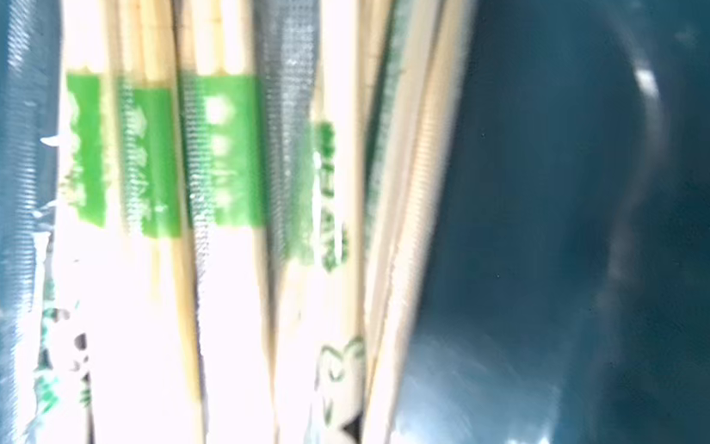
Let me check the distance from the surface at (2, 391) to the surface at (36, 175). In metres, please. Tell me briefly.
The vector from the surface at (2, 391) to the surface at (36, 175) has a length of 0.050m.
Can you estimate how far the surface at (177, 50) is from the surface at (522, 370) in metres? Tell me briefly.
The distance from the surface at (522, 370) to the surface at (177, 50) is 0.093m.
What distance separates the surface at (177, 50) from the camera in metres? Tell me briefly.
The range from the camera to the surface at (177, 50) is 0.108m.
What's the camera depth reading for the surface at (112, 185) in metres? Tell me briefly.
The depth of the surface at (112, 185) is 0.112m.
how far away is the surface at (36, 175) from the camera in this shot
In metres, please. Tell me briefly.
From where the picture was taken, the surface at (36, 175) is about 0.120m away.
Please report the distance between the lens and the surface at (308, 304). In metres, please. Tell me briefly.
Looking through the camera, the surface at (308, 304) is about 0.120m away.
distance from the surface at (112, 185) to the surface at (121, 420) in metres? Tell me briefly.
The 3D distance between the surface at (112, 185) and the surface at (121, 420) comes to 0.049m.
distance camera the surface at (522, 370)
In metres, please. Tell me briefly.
From the lens, the surface at (522, 370) is about 0.125m away.
